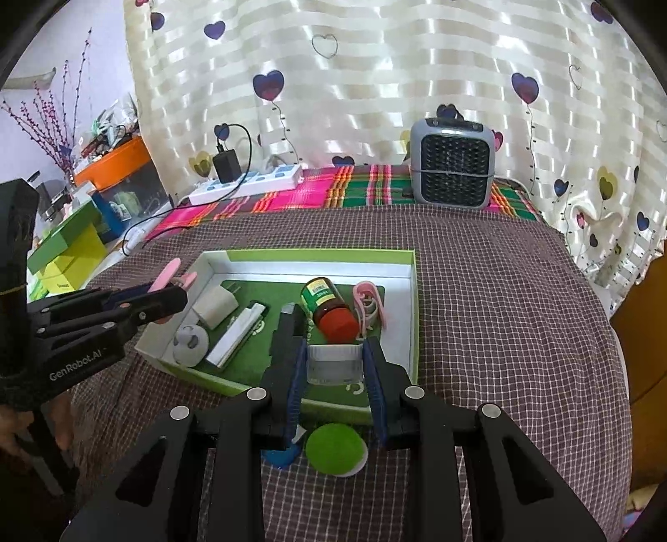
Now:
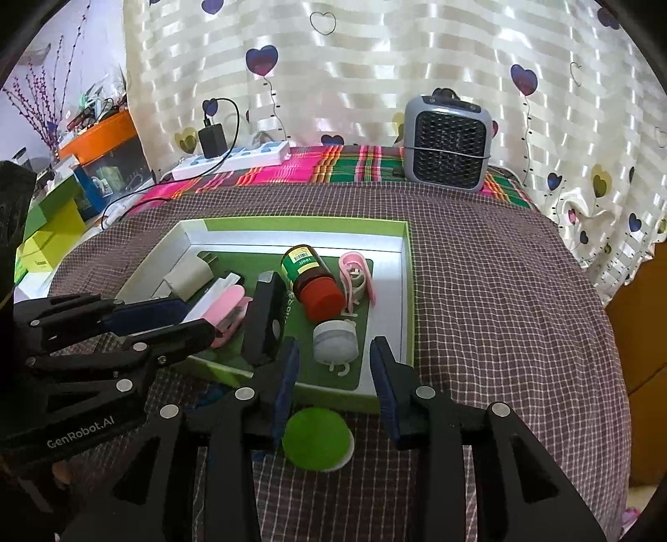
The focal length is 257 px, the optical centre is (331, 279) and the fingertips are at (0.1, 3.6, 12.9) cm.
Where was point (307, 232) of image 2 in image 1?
[323, 262]
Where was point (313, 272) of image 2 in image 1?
[330, 303]
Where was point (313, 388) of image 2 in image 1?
[332, 406]
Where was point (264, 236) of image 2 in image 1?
[283, 266]
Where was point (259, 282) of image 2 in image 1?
[282, 313]
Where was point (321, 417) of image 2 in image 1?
[339, 431]
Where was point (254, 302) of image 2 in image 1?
[278, 331]
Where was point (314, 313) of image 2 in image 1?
[332, 339]
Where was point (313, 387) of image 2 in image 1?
[333, 406]
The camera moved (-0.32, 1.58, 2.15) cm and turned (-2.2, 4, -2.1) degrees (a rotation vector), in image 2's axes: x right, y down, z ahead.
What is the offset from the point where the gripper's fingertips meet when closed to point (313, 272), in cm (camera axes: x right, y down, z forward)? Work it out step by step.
Match in image 1: (330, 303)
Lens distortion: small
Corrected for the turn = (330, 303) rotated by (2.2, -4, 2.1) degrees = (311, 293)
Disparity in y = 293 - 272 = 21 px
Pixels from centre = 293 - 279 = 14 px
Depth = (focal length * move down - pixels from centre * move ahead) / disparity = (257 * 1.58 - 14 * 2.15) / 21 = (406.06 - 30.1) / 21 = 375.96 / 21 = 17.9 cm
Right of the camera = (x - centre x) * depth / focal length = (313 - 331) * 17.9 / 257 = -1.3 cm
Down from the camera = (y - centre y) * depth / focal length = (272 - 279) * 17.9 / 257 = -0.5 cm
Offset = (right, down, depth) - fingertips = (-1.3, -0.5, 17.9) - (0.1, 3.6, 12.9) = (-1.4, -4.1, 5.0) cm
Between the fingers? no
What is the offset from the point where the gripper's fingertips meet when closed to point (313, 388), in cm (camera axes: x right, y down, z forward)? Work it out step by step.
Match in image 1: (332, 406)
Lens distortion: small
Corrected for the turn = (332, 406) rotated by (2.2, -4, 2.1) degrees = (310, 394)
Disparity in y = 394 - 388 = 6 px, too small to triangulate
Estimated depth ~ 11.7 cm
Right of the camera ~ -0.9 cm
Down from the camera ~ 5.3 cm
Offset = (right, down, depth) - fingertips = (-0.9, 5.3, 11.7) - (0.1, 3.6, 12.9) = (-1.0, 1.7, -1.2) cm
Between the fingers? maybe
